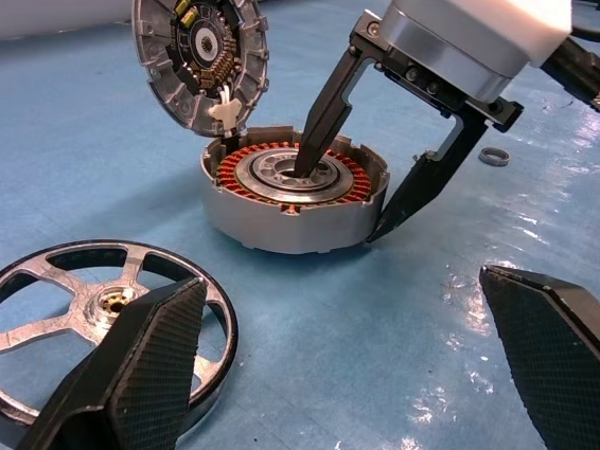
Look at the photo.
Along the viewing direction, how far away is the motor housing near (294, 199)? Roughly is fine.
~0.19 m
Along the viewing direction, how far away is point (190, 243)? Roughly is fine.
~0.20 m
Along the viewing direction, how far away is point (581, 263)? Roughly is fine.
~0.22 m
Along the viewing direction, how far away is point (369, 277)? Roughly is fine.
~0.20 m
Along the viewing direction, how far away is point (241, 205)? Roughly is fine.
~0.18 m
